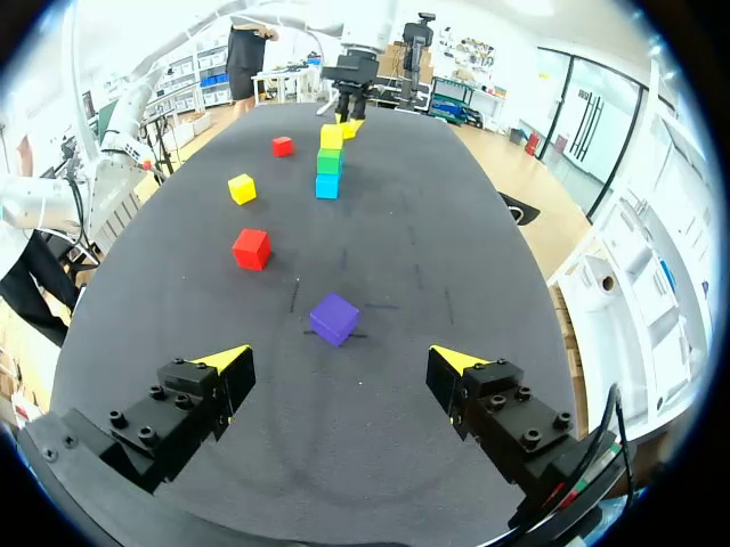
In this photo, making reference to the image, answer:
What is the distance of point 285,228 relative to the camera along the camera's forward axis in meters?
0.293

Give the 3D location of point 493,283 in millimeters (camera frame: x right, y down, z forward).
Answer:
(172, 20, 256)

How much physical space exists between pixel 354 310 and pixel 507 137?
15.938 ft

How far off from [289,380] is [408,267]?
0.562 feet

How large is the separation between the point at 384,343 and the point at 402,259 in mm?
104

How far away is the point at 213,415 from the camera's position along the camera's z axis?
2.40 inches

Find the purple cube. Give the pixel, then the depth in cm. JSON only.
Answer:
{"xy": [333, 318], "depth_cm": 18.8}

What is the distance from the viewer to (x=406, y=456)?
14.4 centimetres

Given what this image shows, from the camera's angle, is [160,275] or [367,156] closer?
[160,275]

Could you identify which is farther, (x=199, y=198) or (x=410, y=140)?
(x=410, y=140)

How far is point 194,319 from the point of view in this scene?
20.6 cm

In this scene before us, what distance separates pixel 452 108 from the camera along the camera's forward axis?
2.978 meters

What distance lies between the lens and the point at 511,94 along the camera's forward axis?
271.7 cm

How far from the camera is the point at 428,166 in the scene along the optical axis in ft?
1.394

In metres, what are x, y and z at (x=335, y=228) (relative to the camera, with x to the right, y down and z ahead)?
(-0.019, -0.047, 0.297)

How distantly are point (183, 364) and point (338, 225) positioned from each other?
0.831ft

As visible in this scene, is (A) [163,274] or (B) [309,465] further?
(A) [163,274]

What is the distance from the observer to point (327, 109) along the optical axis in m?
0.638
